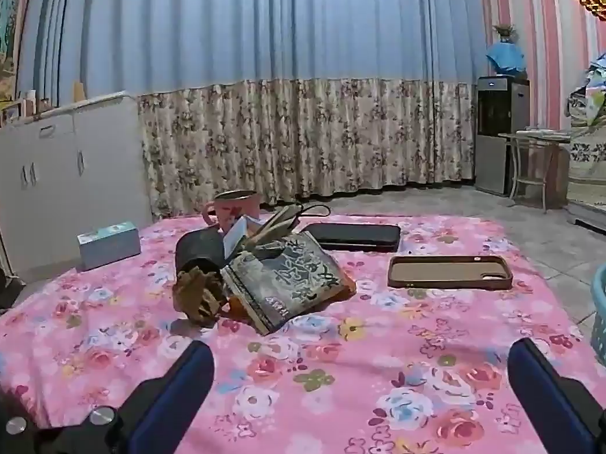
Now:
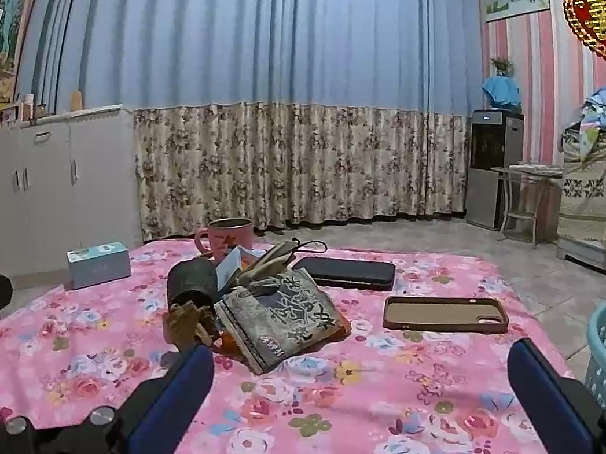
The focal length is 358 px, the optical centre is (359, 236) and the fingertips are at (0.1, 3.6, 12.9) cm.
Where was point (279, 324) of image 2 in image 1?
[284, 285]
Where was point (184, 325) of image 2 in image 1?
[191, 291]
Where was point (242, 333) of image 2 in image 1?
[248, 296]
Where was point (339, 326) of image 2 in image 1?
[343, 285]
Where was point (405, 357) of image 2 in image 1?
[408, 313]
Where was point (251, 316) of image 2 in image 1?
[256, 278]
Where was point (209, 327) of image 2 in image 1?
[216, 292]
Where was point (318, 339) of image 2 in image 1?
[323, 299]
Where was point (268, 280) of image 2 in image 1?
[273, 243]
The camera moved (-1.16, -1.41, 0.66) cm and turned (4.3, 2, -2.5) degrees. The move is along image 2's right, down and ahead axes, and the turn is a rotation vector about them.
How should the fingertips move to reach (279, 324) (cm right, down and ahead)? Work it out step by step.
Match in image 1: (284, 285)
Lens distortion: too large to triangulate
Depth by eye ~ 33.5 cm
Right of the camera ~ -7.7 cm
Down from the camera ~ 8.5 cm
From the fingertips = (right, down, depth) - fingertips = (-7.7, 8.5, 33.5) - (0.1, 3.6, 12.9) = (-7.8, 4.9, 20.6) cm
Between the fingers? no
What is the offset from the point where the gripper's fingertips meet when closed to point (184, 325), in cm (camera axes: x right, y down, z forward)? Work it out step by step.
Match in image 1: (191, 291)
Lens distortion: too large to triangulate
Depth by eye ~ 29.2 cm
Right of the camera ~ -16.0 cm
Down from the camera ~ 8.2 cm
From the fingertips = (right, down, depth) - fingertips = (-16.0, 8.2, 29.2) - (0.1, 3.6, 12.9) = (-16.1, 4.6, 16.3) cm
Between the fingers? no
